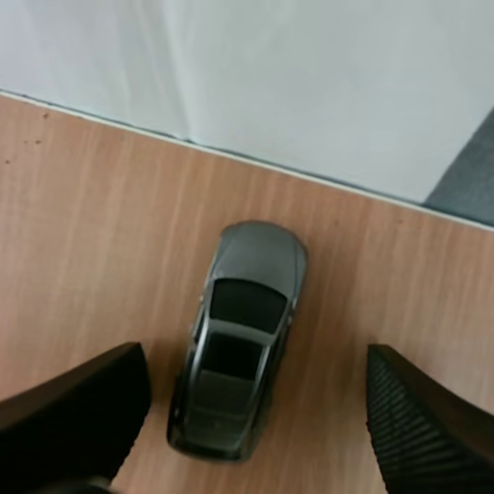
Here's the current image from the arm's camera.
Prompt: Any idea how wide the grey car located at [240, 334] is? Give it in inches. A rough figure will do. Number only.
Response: 1

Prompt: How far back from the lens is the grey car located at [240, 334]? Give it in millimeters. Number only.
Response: 99

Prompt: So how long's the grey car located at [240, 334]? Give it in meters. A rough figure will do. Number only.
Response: 0.06

